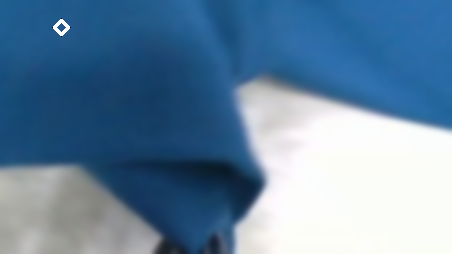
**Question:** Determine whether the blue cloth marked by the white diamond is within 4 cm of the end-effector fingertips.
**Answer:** no

